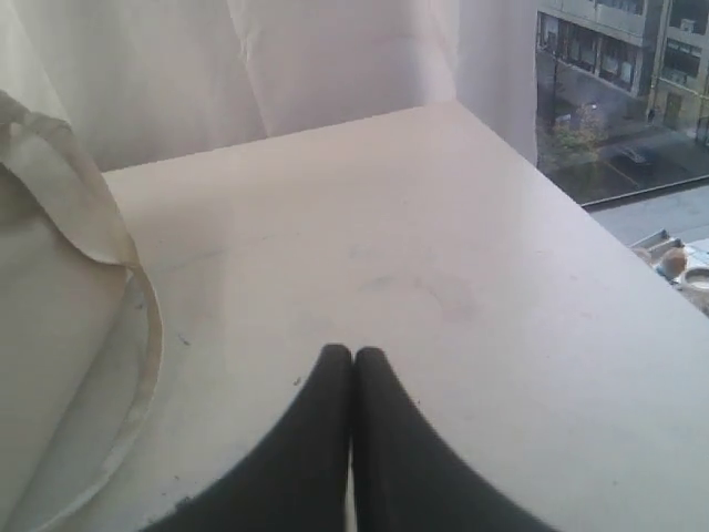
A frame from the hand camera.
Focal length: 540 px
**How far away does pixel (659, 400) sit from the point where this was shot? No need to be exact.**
29 centimeters

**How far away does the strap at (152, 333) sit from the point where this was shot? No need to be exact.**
42 centimeters

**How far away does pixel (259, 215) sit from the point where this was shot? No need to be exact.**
55 centimeters

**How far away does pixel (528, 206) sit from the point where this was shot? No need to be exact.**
47 centimeters

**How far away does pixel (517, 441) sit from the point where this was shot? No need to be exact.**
29 centimeters

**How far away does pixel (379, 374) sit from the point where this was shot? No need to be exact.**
10 centimeters

